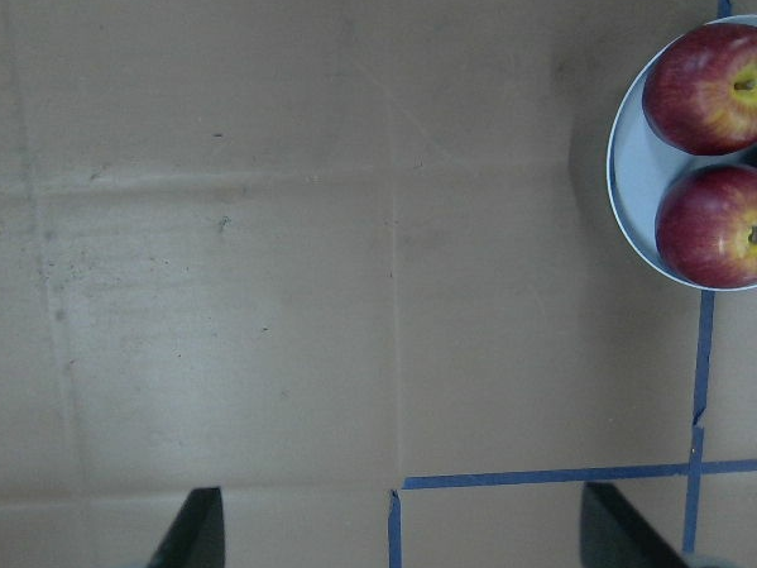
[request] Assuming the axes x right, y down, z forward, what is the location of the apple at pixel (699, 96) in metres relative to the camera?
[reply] (0.199, -0.111, 0.336)
